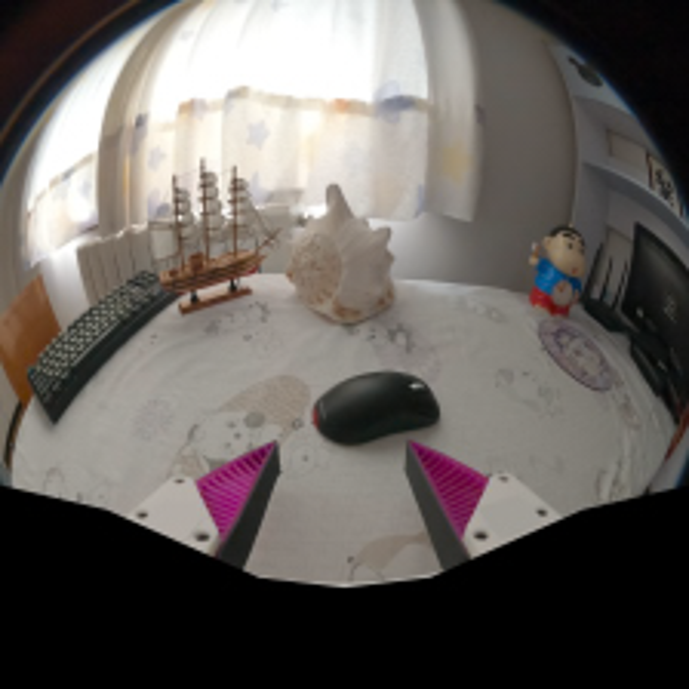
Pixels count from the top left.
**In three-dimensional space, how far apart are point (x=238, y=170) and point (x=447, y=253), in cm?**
63.6 centimetres.

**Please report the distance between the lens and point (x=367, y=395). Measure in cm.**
24.6 centimetres.

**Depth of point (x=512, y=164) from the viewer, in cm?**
55.9 centimetres.

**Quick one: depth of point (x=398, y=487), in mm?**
200 millimetres.

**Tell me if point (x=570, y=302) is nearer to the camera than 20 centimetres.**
No.

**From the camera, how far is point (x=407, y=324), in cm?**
40.4 centimetres.

